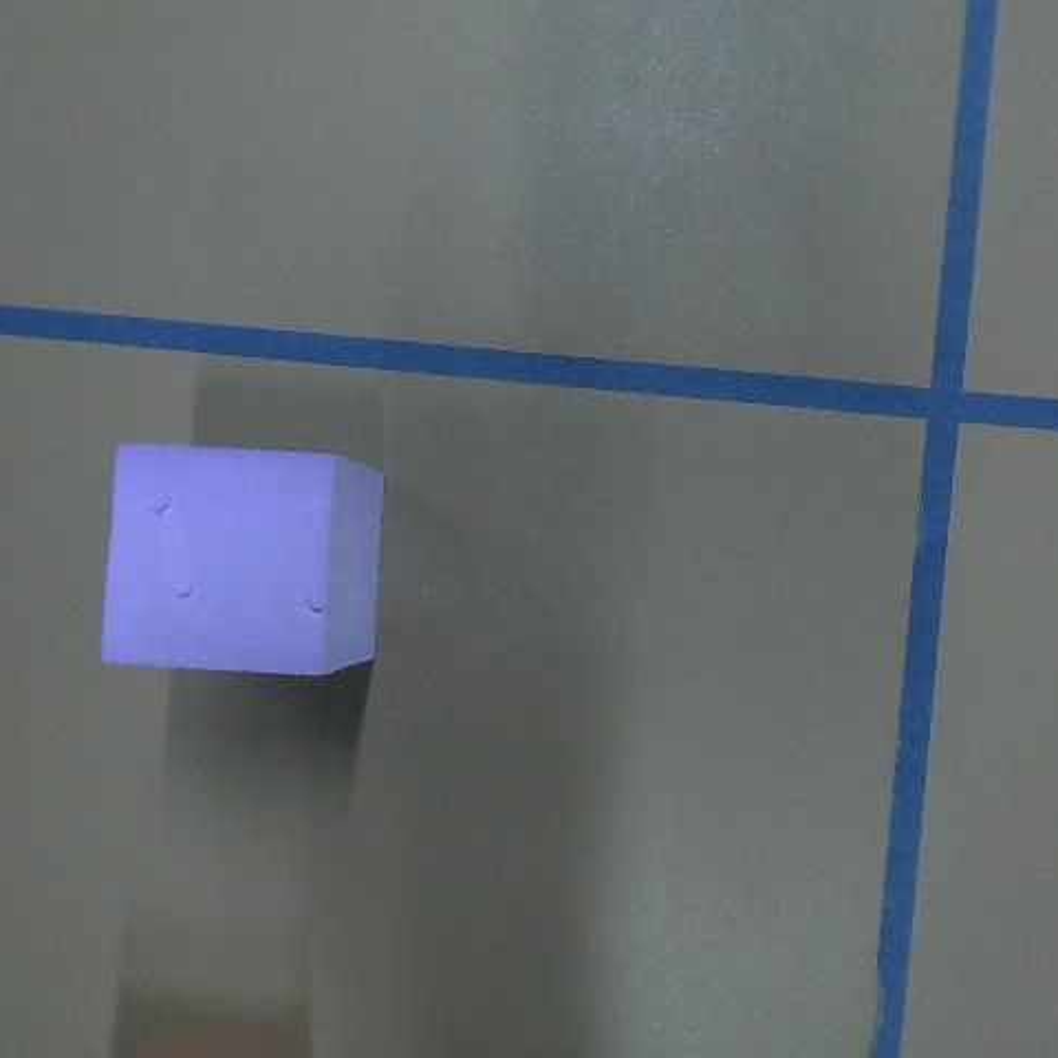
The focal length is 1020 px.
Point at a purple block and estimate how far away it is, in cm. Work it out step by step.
Location: (243, 552)
Opposite edges: (109, 552), (378, 568)
Apparent size = √((378 - 109)² + (568 - 552)²) = 269 px
Physical size ≈ 7.9 cm
Depth = focal length · physical size / apparent size = 1020 · 7.9 / 269 = 30.0 cm
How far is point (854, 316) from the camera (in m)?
0.332
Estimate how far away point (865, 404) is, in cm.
33.1
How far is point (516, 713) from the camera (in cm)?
33.2
